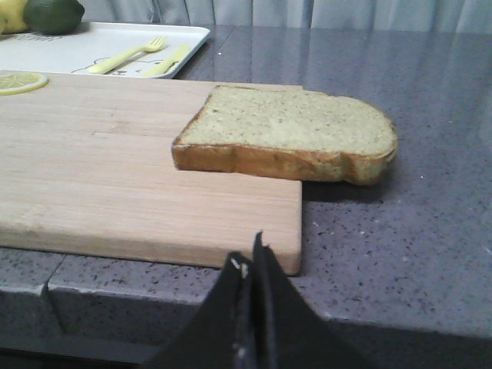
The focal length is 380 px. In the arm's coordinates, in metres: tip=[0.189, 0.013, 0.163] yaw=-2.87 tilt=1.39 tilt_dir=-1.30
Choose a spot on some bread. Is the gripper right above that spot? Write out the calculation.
Bread: pixel (288, 131)
Going straight down, the gripper lands: below the picture
Offset right in the picture ≈ 0.027 m
Offset up in the picture ≈ 0.154 m
Picture right, in the arm's axes = (cos(yaw), sin(yaw)) = (cos(-2.87), sin(-2.87)) = (-0.963, -0.268)
Picture up, in the arm's axes = (-sin(yaw), cos(yaw)) = (0.268, -0.963)
Move = offset right × picture right + offset up × picture up = 0.027 × (-0.963, -0.268) + 0.154 × (0.268, -0.963) = (0.015, -0.156) m
Target = tip + move = (0.189, 0.013) + (0.015, -0.156) = (0.204, -0.143) m
Distance to move = √(0.015² + (-0.156)²) = 0.157 m
Lined up (within 0.02 m)? 0.157 ≥ 0.02, so no
